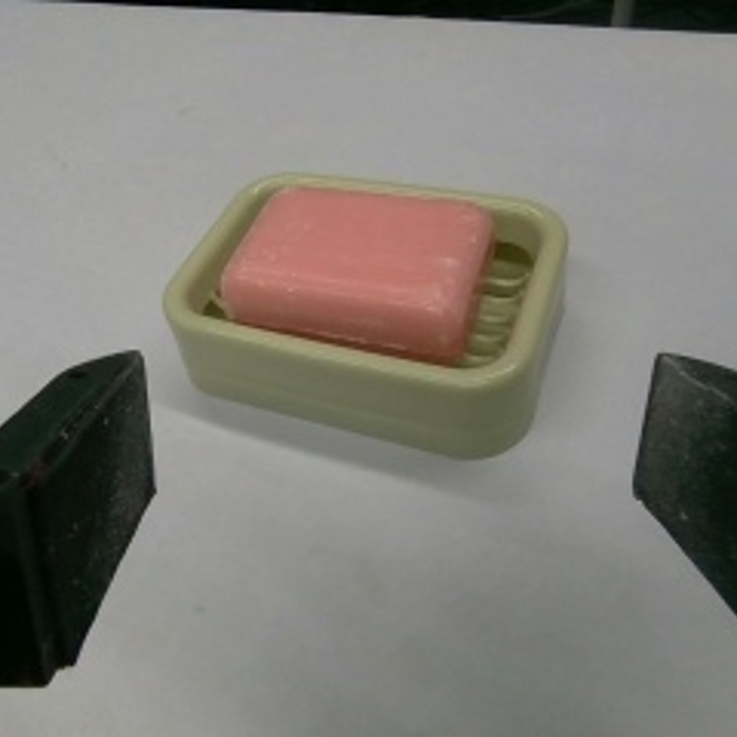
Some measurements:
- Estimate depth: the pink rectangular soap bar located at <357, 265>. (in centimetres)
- Approximately 19.8cm.
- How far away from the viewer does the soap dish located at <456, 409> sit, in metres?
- Approximately 0.188m.
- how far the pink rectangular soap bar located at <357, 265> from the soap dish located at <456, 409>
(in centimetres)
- Approximately 5.1cm.
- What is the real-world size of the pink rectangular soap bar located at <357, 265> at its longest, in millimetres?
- Approximately 74mm.
